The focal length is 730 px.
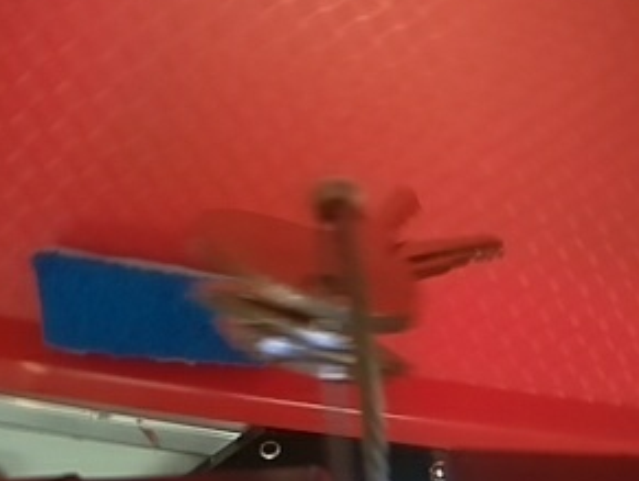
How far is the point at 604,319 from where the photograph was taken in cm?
25.9

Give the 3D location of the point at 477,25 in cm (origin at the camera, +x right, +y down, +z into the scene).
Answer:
(5.1, -7.0, 23.3)

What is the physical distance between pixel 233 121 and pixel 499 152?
0.089m

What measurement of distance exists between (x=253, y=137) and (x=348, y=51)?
0.134 ft

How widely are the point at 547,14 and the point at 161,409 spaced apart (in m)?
0.180

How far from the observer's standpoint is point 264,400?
233mm

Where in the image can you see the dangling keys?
[332, 282]

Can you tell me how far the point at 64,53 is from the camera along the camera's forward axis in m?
0.225

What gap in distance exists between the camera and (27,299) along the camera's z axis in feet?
0.789

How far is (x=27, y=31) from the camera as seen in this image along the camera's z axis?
22.3cm

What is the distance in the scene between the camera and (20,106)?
0.228 m

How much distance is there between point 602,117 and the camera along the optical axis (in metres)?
0.244

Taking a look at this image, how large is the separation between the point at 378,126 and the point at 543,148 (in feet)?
0.188

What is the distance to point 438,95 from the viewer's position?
0.778 feet

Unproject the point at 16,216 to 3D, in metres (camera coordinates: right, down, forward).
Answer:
(-0.097, -0.008, 0.235)
